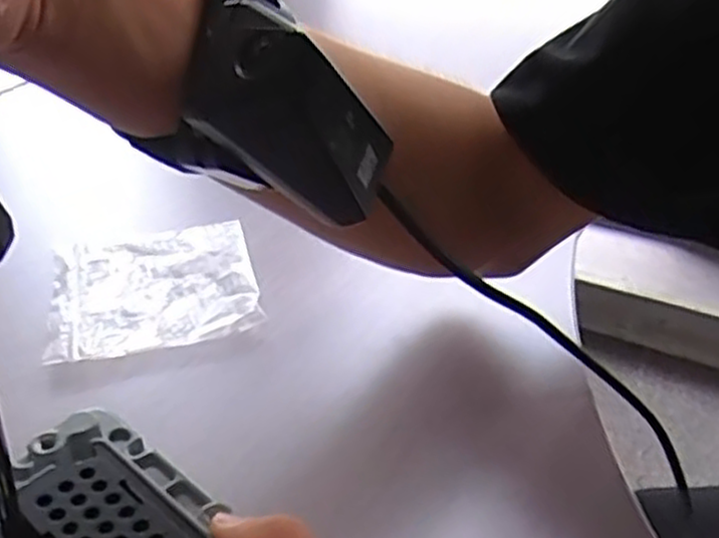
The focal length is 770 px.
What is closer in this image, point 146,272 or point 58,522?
point 58,522

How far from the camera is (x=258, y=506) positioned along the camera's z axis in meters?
0.295

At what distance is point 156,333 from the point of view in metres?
0.373

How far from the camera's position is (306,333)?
1.246 ft

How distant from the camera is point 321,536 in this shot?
11.24 inches

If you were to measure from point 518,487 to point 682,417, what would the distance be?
3.939 ft

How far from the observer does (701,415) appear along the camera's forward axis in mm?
1373

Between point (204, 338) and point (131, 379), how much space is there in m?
0.039

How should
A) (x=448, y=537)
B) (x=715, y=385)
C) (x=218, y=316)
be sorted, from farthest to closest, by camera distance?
(x=715, y=385), (x=218, y=316), (x=448, y=537)

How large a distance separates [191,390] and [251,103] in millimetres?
185

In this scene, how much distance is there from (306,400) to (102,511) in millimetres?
138

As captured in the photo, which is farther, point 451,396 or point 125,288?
point 125,288

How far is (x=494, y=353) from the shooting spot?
37.2 cm

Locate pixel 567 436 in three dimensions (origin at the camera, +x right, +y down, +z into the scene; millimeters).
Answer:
(88, 71, 326)

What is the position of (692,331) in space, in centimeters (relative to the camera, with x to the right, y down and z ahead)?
(64.4, 12.1, 148.9)

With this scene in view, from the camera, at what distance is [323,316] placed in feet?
1.278

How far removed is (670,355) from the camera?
147.7cm

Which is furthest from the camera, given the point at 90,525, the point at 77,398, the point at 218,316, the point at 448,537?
the point at 218,316

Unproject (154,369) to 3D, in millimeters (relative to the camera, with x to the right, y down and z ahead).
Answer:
(-95, 47, 356)

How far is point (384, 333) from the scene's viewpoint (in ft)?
1.246

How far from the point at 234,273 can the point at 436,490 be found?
6.56 inches

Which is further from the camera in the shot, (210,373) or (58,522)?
(210,373)

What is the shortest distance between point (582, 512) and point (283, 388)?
0.138 m
